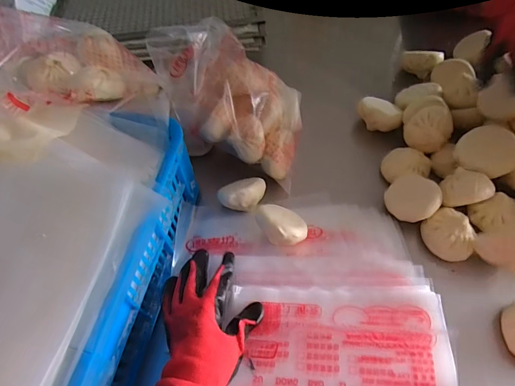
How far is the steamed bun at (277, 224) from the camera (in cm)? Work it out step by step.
Edges: (258, 224), (307, 224)
Real size ~ 7.1 cm
Size in the image = 307 - 258 = 49 px
Focal length ~ 360 px
Depth = focal length * real size / size in the image = 360 * 7.1 / 49 = 52.2 cm
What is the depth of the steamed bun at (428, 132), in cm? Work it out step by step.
Edges: (402, 129), (453, 129)
Real size ~ 8.4 cm
Size in the image = 453 - 402 = 51 px
Depth = focal length * real size / size in the image = 360 * 8.4 / 51 = 59.3 cm
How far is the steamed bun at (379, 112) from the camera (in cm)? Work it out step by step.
Edges: (357, 112), (402, 112)
Real size ~ 8.1 cm
Size in the image = 402 - 357 = 45 px
Depth = focal length * real size / size in the image = 360 * 8.1 / 45 = 64.8 cm
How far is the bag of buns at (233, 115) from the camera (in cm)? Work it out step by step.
Edges: (147, 34), (291, 169)
Real size ~ 31.9 cm
Size in the image = sqrt((291 - 147)**2 + (169 - 34)**2) = 197 px
Depth = focal length * real size / size in the image = 360 * 31.9 / 197 = 58.3 cm
